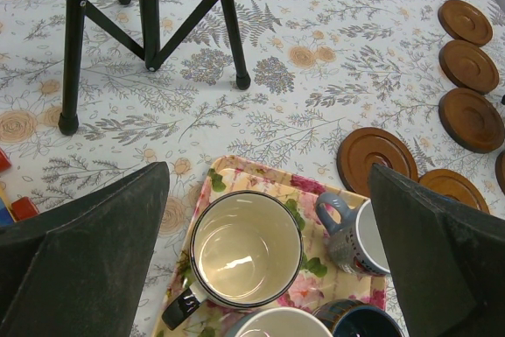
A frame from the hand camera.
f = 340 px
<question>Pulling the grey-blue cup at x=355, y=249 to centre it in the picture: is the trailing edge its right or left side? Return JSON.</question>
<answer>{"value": "right"}</answer>
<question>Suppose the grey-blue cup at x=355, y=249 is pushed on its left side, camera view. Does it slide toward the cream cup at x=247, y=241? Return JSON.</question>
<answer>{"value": "no"}</answer>
